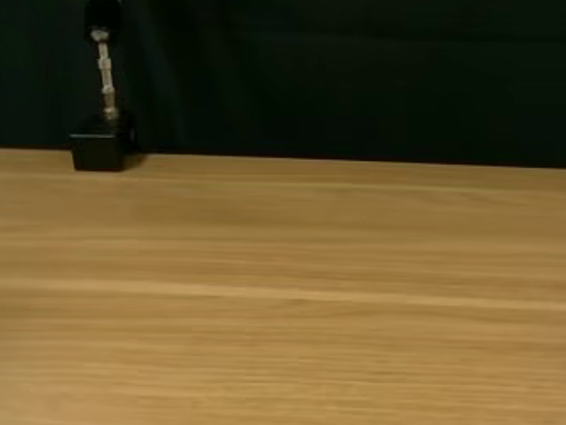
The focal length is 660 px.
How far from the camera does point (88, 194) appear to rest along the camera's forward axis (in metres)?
0.56

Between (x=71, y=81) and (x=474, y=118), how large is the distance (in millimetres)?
428

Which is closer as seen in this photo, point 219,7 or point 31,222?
point 31,222

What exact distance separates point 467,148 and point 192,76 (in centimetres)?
30.1

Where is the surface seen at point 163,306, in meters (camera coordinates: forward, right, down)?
(0.408, -0.075, 0.060)

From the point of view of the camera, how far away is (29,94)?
0.72 meters

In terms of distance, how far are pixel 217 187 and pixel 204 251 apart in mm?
110

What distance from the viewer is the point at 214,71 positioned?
0.69 meters

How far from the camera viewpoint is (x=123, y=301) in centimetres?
41.2

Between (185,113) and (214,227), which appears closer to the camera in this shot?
(214,227)

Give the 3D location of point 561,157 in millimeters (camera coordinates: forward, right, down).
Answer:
(683, 292, -58)

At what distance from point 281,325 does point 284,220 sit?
0.14 m

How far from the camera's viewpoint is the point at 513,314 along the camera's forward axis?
39.9 centimetres

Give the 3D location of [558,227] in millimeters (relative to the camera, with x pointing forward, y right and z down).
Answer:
(506, 215, 12)

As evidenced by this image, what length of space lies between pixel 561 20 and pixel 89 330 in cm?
51.8

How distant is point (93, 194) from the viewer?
55.9cm

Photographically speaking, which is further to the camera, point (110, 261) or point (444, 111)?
point (444, 111)

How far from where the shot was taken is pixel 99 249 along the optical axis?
0.47 m

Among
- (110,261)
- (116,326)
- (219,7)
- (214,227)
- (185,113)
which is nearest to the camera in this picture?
(116,326)

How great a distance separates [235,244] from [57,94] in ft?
1.15

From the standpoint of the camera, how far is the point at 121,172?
0.60 metres

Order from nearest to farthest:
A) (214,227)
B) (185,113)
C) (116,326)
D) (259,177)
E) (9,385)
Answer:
(9,385) → (116,326) → (214,227) → (259,177) → (185,113)

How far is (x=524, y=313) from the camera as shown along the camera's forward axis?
401 millimetres
